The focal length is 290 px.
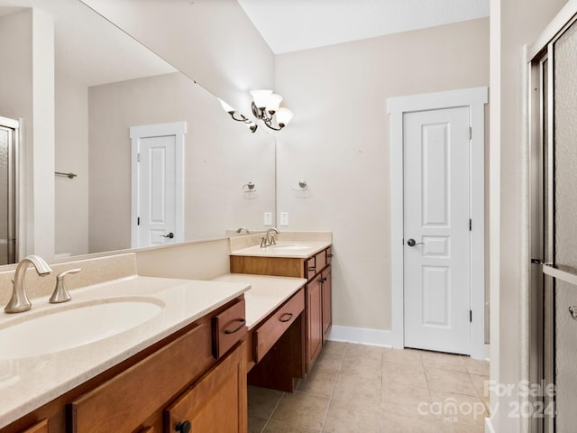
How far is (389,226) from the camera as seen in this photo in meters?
2.54

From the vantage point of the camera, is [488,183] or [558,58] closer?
[558,58]

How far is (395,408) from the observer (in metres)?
1.72

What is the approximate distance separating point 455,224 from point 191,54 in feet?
7.50

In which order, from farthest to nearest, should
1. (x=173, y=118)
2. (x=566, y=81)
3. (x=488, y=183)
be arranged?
(x=488, y=183) → (x=173, y=118) → (x=566, y=81)

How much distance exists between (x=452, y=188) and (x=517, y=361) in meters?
1.42

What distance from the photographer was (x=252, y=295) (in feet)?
4.89

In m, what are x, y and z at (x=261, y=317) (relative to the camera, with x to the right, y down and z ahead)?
(-0.11, 0.41, 1.17)

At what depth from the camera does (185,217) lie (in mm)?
1580

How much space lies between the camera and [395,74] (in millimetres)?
2547

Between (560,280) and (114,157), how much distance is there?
1870mm

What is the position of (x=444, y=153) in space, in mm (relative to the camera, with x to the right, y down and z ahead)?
(1288, -519, 2406)

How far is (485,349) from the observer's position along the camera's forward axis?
2297mm

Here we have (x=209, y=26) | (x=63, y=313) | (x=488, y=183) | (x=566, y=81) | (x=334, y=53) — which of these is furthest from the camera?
(x=334, y=53)

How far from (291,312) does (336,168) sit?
1.55m

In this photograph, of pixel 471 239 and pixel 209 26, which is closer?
pixel 209 26

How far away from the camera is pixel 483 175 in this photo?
7.52ft

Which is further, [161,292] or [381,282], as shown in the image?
[381,282]

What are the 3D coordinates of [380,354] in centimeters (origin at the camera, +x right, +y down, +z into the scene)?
(76, 114, 240)

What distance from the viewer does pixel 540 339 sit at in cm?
126

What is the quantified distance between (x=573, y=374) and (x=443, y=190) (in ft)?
5.09

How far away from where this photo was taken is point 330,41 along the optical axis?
268 centimetres

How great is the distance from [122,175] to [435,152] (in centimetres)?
231
